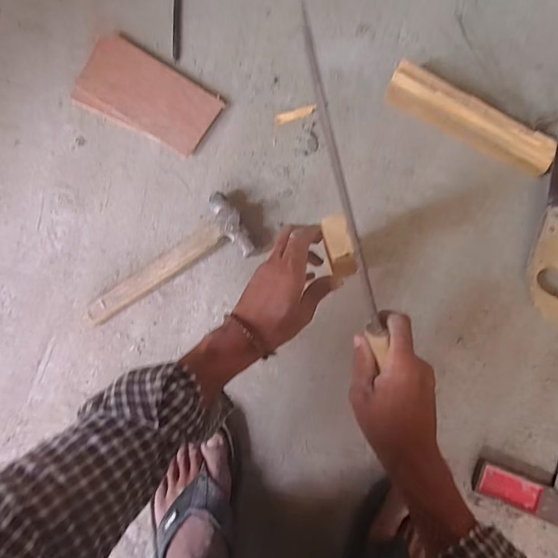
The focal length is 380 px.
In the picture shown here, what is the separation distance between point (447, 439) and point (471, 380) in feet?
0.27

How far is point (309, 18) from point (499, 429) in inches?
23.89

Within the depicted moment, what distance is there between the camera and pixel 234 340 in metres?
0.36

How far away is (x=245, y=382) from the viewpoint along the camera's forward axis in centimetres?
51.5

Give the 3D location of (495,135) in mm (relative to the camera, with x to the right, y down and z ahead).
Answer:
(276, -183, 464)

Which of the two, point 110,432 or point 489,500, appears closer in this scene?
point 110,432

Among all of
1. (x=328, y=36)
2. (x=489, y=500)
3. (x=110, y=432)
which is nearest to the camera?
(x=110, y=432)

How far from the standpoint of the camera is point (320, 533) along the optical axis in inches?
19.44

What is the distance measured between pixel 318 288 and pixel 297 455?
9.64 inches

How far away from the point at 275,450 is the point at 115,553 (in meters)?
0.25

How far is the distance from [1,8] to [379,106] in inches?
22.95

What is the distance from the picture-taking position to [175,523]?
46.3 cm

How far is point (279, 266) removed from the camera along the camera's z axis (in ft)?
1.24

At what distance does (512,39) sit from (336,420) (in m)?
0.56

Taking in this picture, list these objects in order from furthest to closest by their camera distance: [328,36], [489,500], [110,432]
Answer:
1. [328,36]
2. [489,500]
3. [110,432]

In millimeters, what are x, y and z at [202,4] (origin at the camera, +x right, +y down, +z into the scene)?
(-109, -395, 546)

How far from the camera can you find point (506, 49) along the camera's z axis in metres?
0.49

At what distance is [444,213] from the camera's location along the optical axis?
495mm

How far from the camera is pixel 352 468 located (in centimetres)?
49.1

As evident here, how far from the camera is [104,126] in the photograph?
1.819ft

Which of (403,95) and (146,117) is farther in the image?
(146,117)

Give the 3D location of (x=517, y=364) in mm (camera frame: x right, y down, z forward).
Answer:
(305, 109, 472)
